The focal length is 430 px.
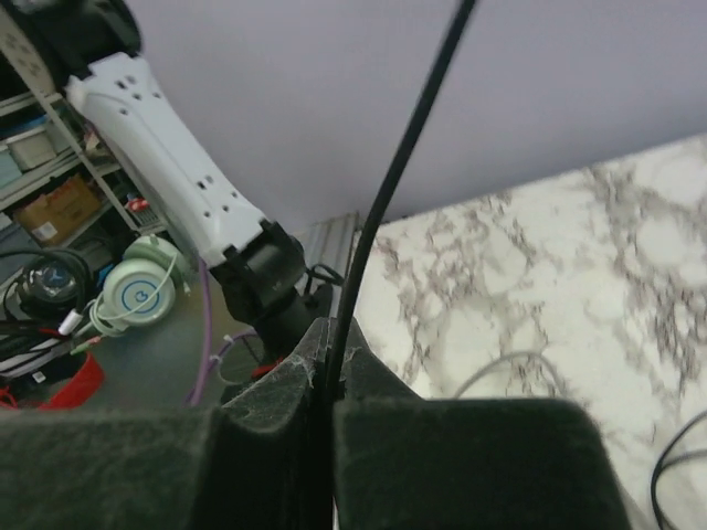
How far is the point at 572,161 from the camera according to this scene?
2.100 feet

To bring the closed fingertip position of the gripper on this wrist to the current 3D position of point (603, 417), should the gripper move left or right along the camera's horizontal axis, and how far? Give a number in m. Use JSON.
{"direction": "right", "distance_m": 0.186}

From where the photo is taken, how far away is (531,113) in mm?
609

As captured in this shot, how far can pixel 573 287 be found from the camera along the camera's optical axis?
42.5 cm

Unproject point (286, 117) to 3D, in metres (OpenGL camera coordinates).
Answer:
(-0.106, 0.227, -0.650)

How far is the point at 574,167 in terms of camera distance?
64.5 centimetres

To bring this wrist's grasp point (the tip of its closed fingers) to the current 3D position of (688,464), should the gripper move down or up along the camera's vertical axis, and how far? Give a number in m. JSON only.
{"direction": "down", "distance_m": 0.105}

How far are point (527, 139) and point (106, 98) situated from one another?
53.6cm

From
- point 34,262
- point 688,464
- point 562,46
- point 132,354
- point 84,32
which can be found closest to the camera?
point 688,464

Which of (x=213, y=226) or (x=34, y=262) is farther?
(x=34, y=262)

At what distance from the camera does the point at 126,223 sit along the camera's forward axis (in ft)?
8.183

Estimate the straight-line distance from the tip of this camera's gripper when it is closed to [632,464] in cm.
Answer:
25.4

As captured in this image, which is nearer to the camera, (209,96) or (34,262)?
(209,96)

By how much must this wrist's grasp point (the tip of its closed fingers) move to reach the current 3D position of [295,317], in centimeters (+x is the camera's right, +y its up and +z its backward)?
(-6.1, -3.4, -32.4)

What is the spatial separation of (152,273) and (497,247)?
0.502 metres

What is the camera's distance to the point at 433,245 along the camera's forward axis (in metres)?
0.576

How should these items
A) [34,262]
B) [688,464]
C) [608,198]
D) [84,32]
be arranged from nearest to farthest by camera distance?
[688,464]
[84,32]
[608,198]
[34,262]

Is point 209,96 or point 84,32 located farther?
point 209,96

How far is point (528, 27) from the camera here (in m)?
0.550

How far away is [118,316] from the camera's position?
638mm

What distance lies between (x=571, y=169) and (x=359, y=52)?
356mm

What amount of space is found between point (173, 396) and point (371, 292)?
10.57 inches

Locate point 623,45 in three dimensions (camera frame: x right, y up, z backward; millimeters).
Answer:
(344, 287, -552)

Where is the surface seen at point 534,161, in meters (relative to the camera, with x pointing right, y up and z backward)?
(0.266, 0.160, -0.648)

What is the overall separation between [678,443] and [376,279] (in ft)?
1.149

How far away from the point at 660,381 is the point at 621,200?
266 millimetres

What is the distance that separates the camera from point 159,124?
0.381 metres
